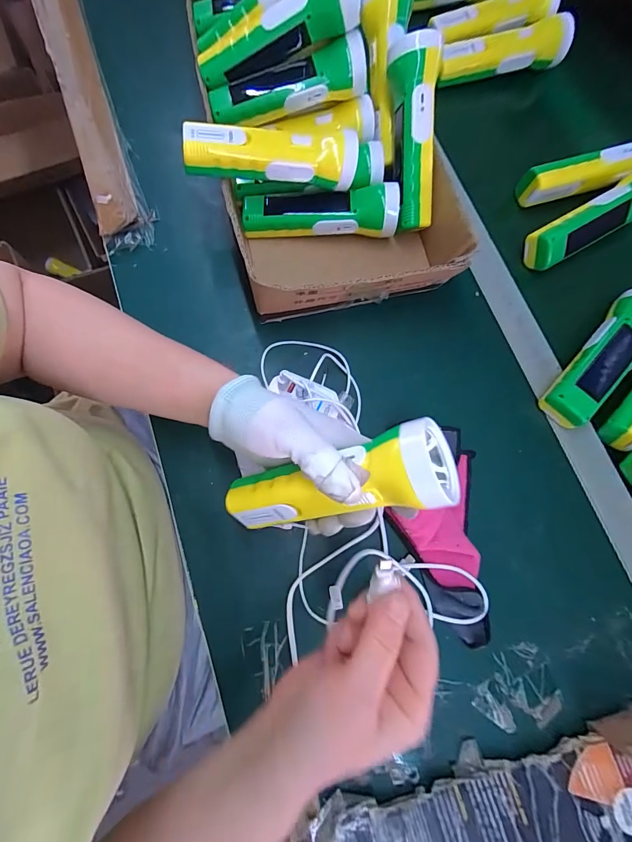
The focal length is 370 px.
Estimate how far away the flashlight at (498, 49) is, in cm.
48.5
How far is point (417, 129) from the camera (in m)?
0.360
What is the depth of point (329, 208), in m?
0.386
